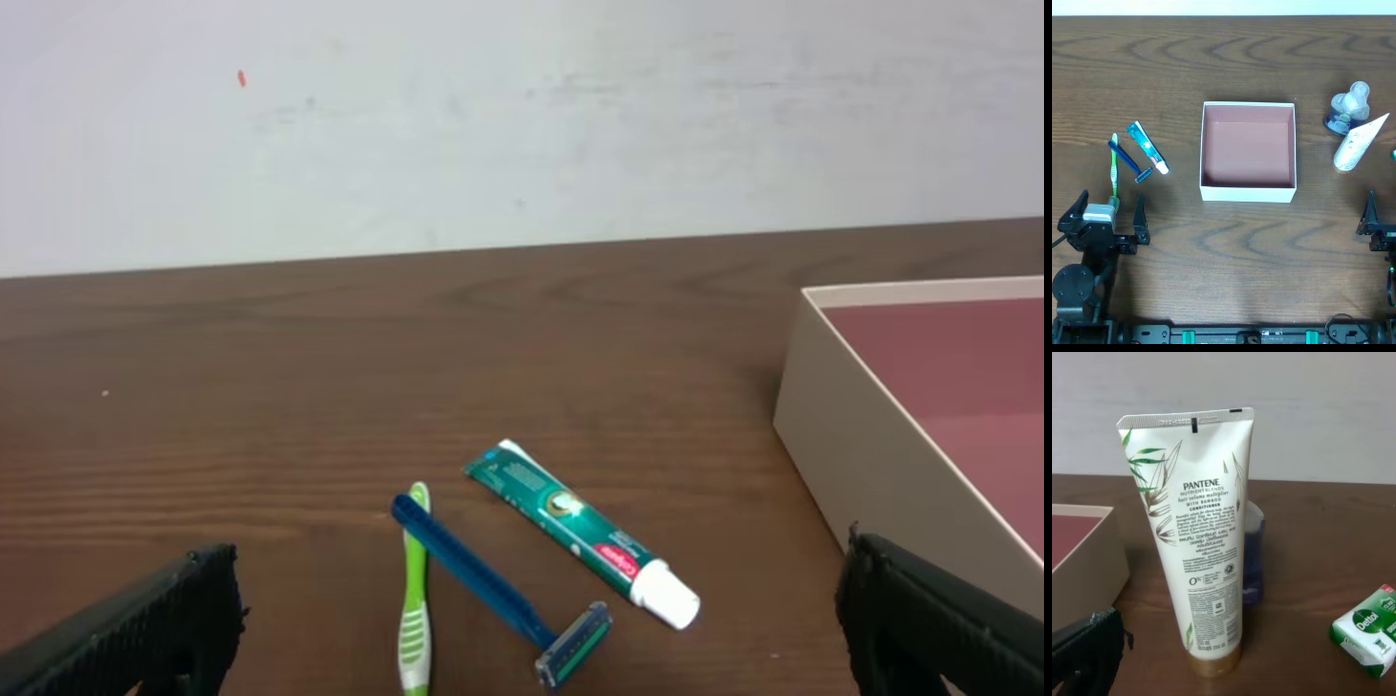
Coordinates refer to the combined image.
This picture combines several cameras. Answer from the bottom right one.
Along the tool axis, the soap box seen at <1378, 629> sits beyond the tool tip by 13.8cm.
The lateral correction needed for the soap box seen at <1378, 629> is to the right.
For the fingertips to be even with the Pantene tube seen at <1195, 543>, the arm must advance 10.0cm.
